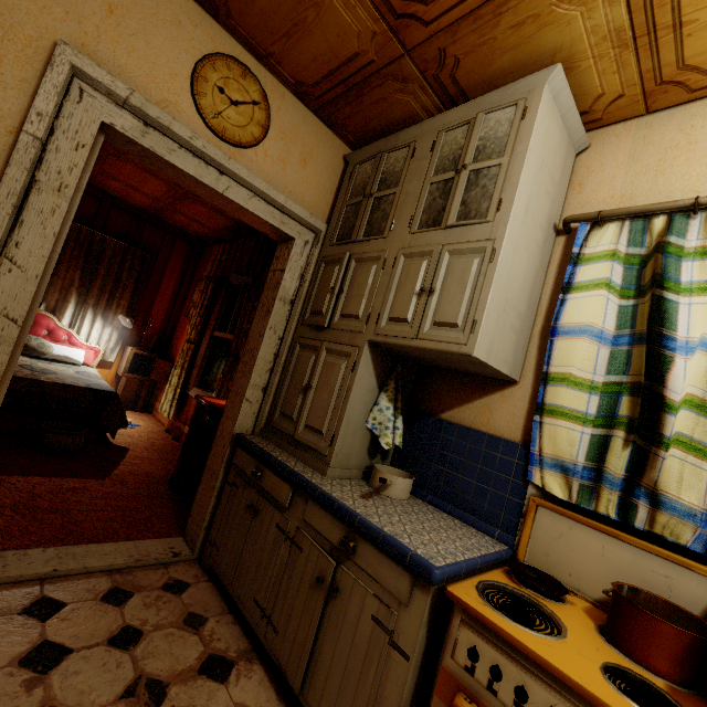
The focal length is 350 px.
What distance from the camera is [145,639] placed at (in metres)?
1.52

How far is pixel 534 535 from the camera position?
1496mm

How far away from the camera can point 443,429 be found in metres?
1.95

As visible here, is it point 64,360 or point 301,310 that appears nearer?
point 301,310

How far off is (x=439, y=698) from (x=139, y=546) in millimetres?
1844

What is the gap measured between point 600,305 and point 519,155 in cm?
74

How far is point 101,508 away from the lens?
2.42m

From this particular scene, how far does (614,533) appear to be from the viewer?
1.31 m

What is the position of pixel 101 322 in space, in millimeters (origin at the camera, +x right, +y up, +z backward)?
(-3640, 454, -5098)

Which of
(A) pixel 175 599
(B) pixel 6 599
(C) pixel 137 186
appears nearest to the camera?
(B) pixel 6 599

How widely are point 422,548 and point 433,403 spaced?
932 millimetres

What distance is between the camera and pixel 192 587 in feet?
6.31

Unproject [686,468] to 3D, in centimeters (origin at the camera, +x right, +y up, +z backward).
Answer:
(114, -40, -121)

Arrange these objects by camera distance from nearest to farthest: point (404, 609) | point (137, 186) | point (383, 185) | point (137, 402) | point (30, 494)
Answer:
point (404, 609), point (383, 185), point (30, 494), point (137, 186), point (137, 402)

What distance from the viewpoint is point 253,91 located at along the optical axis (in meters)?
2.04

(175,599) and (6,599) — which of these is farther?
(175,599)

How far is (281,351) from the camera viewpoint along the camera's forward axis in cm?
237

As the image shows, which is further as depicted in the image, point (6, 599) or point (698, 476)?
point (6, 599)

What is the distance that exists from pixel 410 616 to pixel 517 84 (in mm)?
2215

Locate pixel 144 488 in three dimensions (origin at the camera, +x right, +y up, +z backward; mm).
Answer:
(-1721, -1113, -2906)

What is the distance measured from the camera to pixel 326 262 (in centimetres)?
232

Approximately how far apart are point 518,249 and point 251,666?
217 centimetres

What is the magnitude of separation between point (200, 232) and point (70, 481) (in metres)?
4.09
